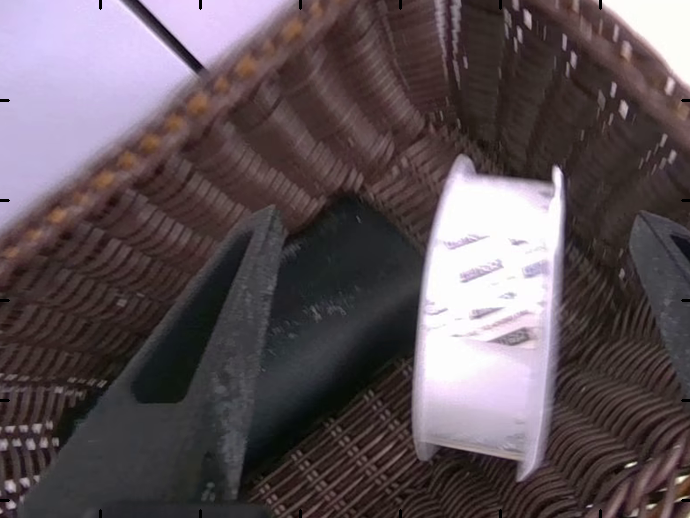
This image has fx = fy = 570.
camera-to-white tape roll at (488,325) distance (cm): 15.9
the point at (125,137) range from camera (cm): 21.0
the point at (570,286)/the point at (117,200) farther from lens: point at (570,286)
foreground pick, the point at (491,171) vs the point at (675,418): point at (675,418)
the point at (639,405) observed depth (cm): 17.4
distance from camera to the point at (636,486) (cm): 15.0
